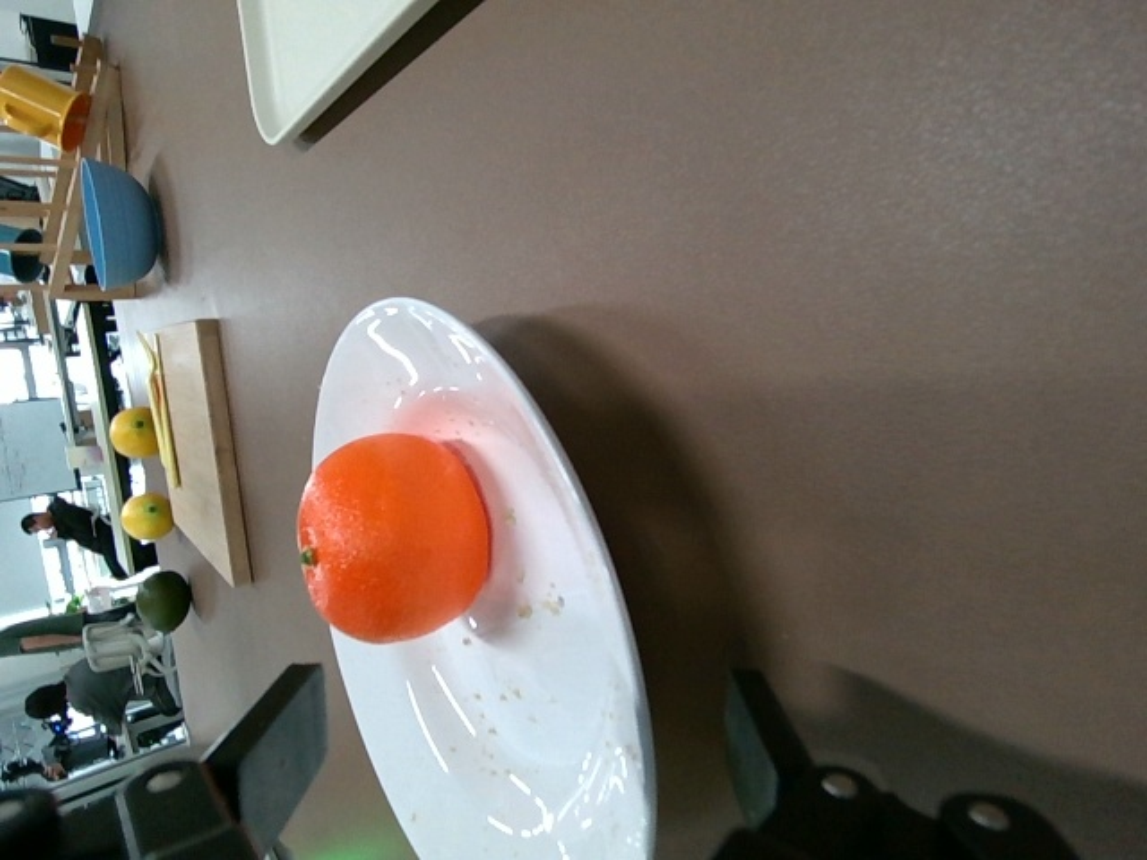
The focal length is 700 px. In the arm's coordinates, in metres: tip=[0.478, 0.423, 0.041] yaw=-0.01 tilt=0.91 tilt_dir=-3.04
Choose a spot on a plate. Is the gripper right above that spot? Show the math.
Plate: at (538, 753)
Where the gripper would land: (674, 623)
Error right in the picture ≈ -0.052 m
Error up in the picture ≈ -0.067 m
Picture right, in the arm's axes = (cos(yaw), sin(yaw)) = (cos(-0.01), sin(-0.01)) = (1.000, -0.010)
Picture up, in the arm's axes = (-sin(yaw), cos(yaw)) = (0.010, 1.000)
Move = error right · picture right + error up · picture up = -0.052 · (1.000, -0.010) + (-0.067) · (0.010, 1.000) = (-0.053, -0.066) m
New position = tip + move = (0.478, 0.423) + (-0.053, -0.066) = (0.425, 0.357) m
Distance to move = √((-0.053)² + (-0.066)²) = 0.085 m
Lined up (within 0.02 m)? 0.085 ≥ 0.02, so no
